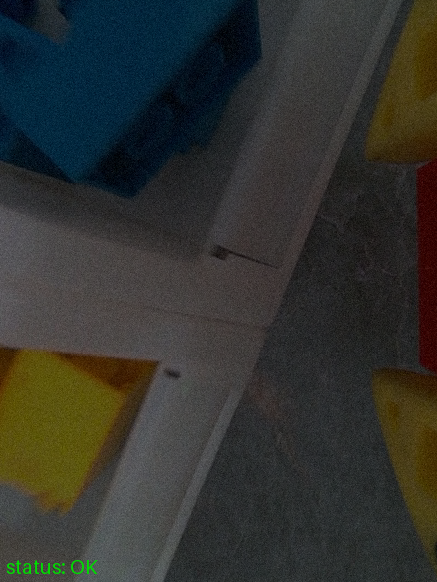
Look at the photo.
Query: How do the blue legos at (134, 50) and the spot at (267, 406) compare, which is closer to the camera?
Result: The blue legos at (134, 50).
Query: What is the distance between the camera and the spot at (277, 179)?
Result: 96 millimetres.
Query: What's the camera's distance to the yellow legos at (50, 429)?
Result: 118 millimetres.
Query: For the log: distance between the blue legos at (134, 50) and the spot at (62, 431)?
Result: 96 millimetres.
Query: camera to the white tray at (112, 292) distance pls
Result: 76 millimetres.
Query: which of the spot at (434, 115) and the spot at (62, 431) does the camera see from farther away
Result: The spot at (62, 431).
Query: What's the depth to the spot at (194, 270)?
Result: 88 millimetres.
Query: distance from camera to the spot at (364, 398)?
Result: 138 millimetres.
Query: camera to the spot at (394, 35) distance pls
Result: 126 millimetres.
